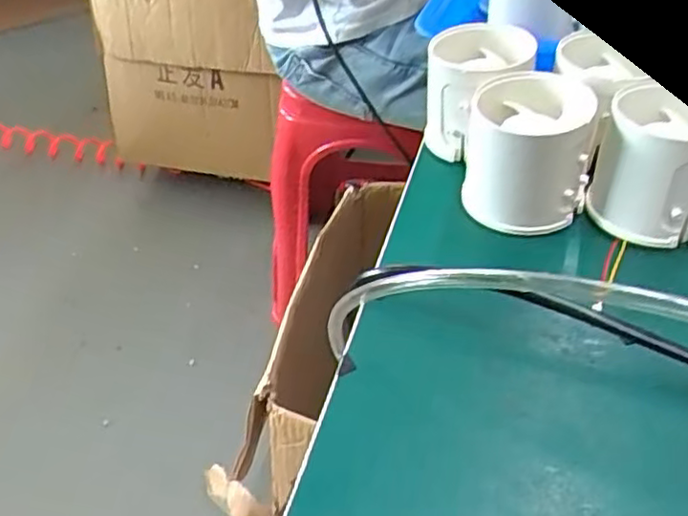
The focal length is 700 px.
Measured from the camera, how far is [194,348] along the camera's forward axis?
1.267 meters

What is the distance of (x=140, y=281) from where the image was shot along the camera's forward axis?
1.456 metres

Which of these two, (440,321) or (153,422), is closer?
(440,321)

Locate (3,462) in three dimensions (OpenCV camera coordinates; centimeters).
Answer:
(-53.0, 31.8, 108.4)

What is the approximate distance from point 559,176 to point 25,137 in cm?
173.9

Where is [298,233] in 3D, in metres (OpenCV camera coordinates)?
(-0.080, -0.043, 1.234)

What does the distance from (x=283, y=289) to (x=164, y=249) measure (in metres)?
0.324

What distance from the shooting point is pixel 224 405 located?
3.699 feet

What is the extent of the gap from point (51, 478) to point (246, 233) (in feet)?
2.079

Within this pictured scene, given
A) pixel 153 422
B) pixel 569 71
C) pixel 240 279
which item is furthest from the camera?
pixel 240 279

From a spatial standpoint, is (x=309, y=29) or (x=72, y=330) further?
(x=72, y=330)

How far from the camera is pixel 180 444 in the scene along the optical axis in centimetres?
105.5

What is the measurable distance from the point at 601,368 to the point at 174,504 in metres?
0.869

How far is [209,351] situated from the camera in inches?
49.29

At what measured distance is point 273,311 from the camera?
1.284 metres

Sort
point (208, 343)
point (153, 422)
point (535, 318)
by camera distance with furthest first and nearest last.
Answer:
point (208, 343), point (153, 422), point (535, 318)

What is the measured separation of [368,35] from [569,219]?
621mm

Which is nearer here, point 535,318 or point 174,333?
point 535,318

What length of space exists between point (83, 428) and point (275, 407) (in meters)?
0.628

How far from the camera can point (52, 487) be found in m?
1.036

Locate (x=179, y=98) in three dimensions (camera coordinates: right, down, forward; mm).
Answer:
(-348, -336, 1471)

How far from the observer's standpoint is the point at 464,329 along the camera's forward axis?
0.894 feet

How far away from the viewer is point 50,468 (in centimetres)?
105.7
